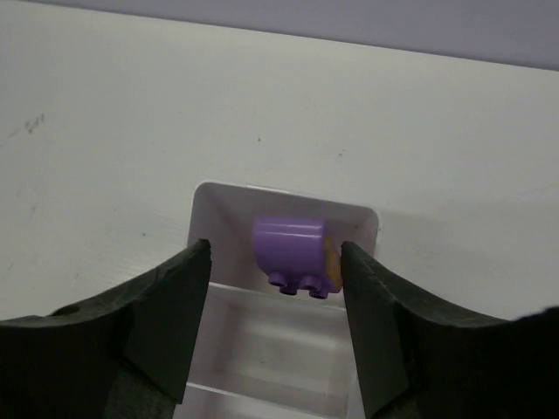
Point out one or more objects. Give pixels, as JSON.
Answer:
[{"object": "purple lego", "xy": [293, 250]}]

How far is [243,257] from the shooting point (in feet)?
0.892

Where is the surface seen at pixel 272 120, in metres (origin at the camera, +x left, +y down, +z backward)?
(0.015, -0.089, -0.349)

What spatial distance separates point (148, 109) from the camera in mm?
362

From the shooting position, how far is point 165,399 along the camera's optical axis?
99 mm

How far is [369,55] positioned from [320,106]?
3.51 inches

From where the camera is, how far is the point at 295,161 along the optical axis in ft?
1.081

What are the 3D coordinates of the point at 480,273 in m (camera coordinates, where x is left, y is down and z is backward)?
(-0.160, 0.055, -0.281)

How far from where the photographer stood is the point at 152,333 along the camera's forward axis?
90 millimetres

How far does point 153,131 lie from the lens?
35.1 centimetres

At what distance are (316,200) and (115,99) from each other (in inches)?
12.03

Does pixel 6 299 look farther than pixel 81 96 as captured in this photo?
No

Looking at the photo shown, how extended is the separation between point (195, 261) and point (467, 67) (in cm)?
36.8

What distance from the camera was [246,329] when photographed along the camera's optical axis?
27.1 centimetres

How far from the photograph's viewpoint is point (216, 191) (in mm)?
181

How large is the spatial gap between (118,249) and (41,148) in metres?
0.149

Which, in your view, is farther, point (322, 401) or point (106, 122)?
point (106, 122)

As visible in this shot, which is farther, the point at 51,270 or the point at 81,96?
the point at 81,96
